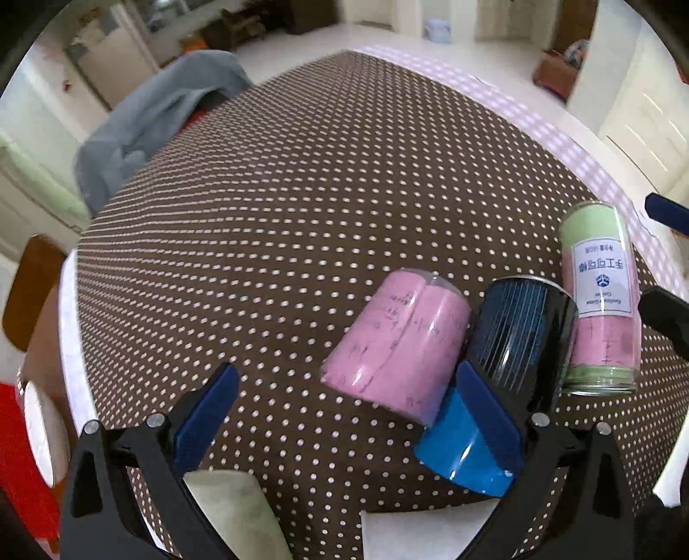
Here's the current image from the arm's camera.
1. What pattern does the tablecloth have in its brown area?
It has small white dots.
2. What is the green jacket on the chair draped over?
The jacket is grayish blue, not green; it's draped over a chair back.
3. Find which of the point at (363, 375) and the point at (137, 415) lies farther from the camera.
point at (137, 415)
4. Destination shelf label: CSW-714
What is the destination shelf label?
The destination shelf label is CSW-714.
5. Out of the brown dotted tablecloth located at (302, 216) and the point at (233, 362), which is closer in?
point at (233, 362)
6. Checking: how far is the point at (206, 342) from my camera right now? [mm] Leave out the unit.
170
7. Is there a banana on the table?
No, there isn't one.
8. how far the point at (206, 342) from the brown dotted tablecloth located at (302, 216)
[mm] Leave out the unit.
118
